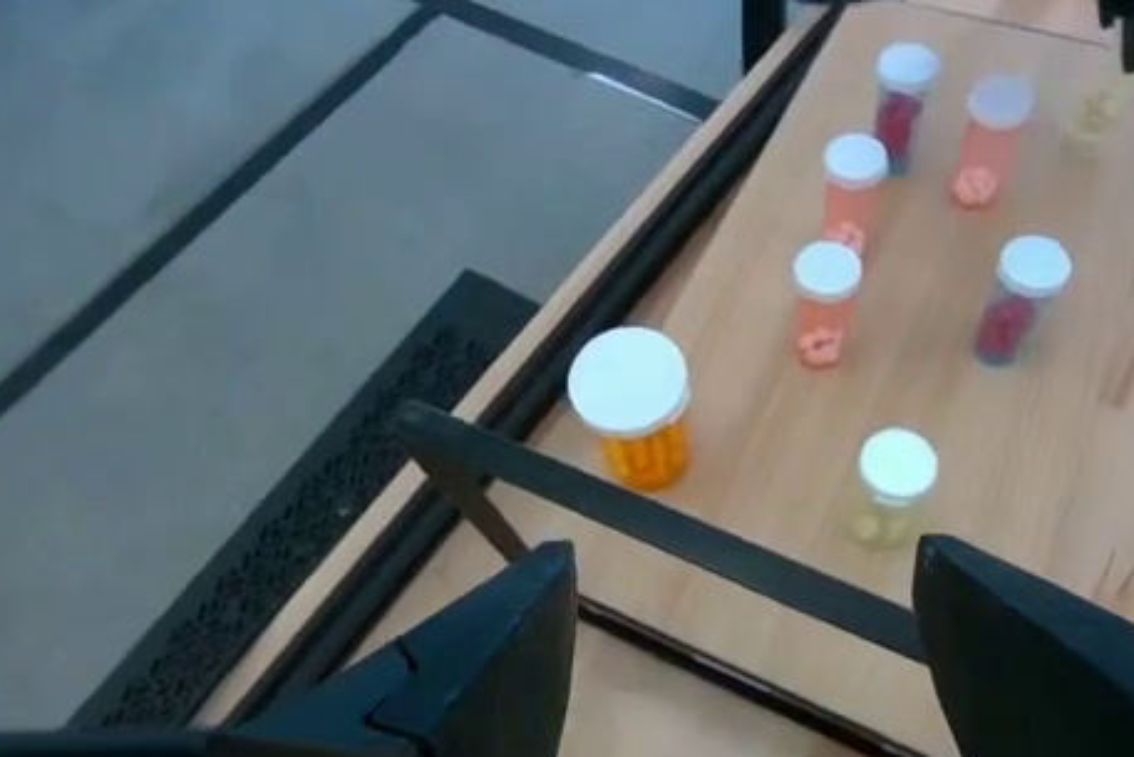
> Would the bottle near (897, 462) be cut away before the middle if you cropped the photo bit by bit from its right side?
Yes.
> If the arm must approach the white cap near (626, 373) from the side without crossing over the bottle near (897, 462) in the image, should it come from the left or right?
Left.
